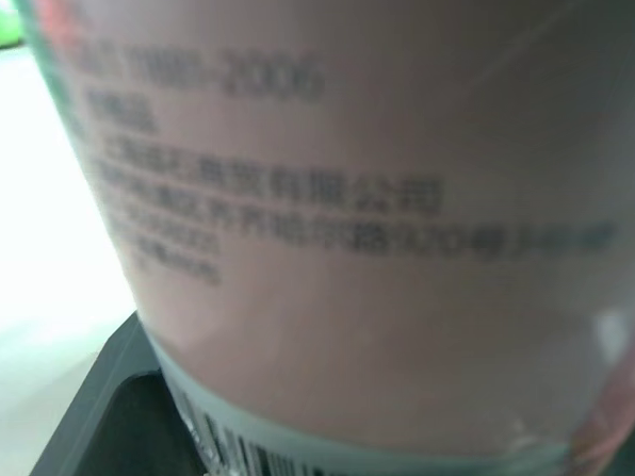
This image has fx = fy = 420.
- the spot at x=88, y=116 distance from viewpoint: 2.1 inches
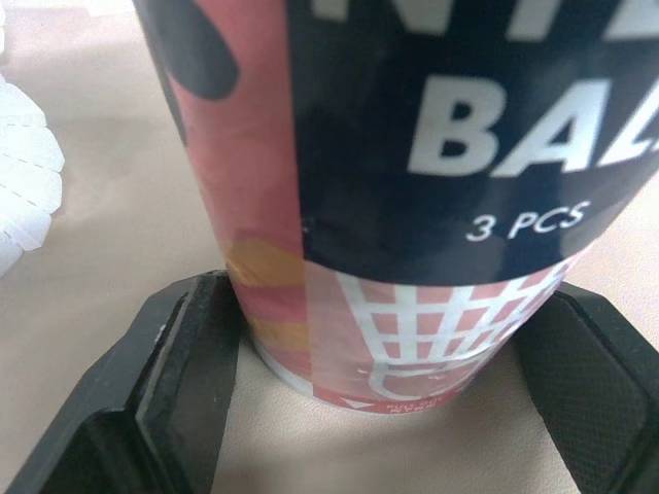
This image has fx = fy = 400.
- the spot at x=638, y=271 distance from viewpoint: 4.0 inches
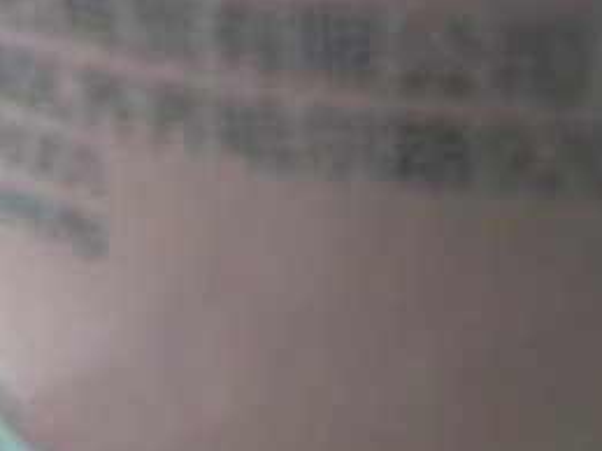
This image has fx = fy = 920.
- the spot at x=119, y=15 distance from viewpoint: 1.7 inches
